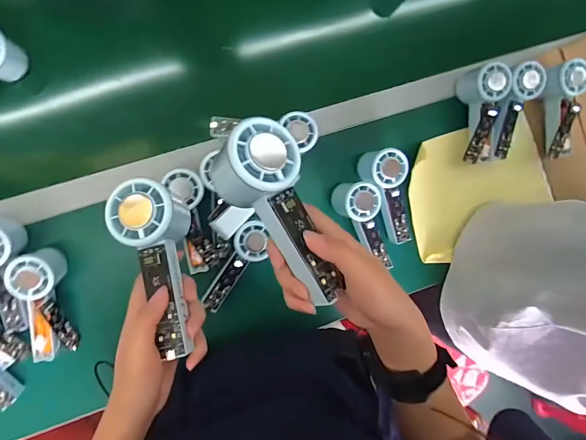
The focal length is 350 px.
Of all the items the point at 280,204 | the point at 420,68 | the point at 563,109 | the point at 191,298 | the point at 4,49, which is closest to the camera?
the point at 280,204

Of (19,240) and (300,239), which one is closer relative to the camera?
(300,239)

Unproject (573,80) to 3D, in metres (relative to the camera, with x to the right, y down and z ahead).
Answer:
(0.433, -0.216, 0.591)

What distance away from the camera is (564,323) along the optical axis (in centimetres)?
51.1

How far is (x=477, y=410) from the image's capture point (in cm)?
104.9

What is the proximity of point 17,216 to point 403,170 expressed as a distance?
564mm

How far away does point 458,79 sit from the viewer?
59.8 centimetres

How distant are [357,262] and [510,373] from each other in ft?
1.410

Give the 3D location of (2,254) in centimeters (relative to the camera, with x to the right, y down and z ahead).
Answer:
(-36.9, 4.4, 41.7)

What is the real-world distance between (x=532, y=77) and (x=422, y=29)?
64.4 centimetres

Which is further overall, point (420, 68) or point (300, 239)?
point (420, 68)

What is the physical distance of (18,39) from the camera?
563mm

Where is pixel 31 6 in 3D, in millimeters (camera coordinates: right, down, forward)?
(-435, -353, 550)

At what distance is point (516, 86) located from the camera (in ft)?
1.897

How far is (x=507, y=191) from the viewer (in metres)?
0.771

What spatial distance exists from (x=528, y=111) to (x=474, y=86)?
18.0cm

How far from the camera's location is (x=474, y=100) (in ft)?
1.929

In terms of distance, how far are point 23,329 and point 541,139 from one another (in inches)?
34.38

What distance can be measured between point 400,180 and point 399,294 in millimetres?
292

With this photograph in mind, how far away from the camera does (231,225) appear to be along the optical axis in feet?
1.552

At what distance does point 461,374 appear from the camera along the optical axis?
103.1cm

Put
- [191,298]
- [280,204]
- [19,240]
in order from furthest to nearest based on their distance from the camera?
1. [19,240]
2. [191,298]
3. [280,204]

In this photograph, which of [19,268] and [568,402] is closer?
[19,268]
